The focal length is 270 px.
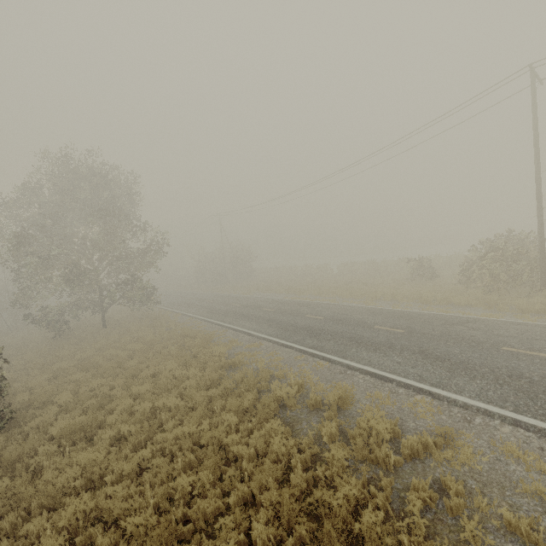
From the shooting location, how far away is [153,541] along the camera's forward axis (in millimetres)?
4832

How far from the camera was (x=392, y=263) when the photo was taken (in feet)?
110

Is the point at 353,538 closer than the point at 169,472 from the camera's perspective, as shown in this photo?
Yes

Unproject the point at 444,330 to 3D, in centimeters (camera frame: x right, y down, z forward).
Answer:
(734, 246, 1166)

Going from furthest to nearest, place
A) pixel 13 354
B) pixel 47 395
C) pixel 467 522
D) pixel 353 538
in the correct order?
pixel 13 354 → pixel 47 395 → pixel 353 538 → pixel 467 522

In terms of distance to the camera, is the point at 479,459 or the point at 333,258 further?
the point at 333,258

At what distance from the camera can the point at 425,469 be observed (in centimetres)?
550

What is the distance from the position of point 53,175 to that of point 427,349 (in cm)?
2475

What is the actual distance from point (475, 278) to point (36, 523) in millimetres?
22846

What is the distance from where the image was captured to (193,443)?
24.4 feet

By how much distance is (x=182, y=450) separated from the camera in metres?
7.38

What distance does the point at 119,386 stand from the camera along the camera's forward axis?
11641mm

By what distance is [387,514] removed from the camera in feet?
16.0

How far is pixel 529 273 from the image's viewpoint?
611 inches

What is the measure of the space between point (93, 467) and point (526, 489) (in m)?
9.14

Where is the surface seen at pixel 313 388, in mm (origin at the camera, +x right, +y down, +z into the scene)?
(1341, 3824, 9031)

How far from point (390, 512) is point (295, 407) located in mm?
3797

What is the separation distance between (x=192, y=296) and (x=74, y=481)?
29.6 m

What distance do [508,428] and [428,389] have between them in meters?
1.92

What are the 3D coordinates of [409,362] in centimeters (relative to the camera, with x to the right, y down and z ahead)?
(474, 311, 952)

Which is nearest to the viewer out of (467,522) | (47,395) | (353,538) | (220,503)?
(467,522)

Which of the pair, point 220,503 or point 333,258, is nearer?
point 220,503
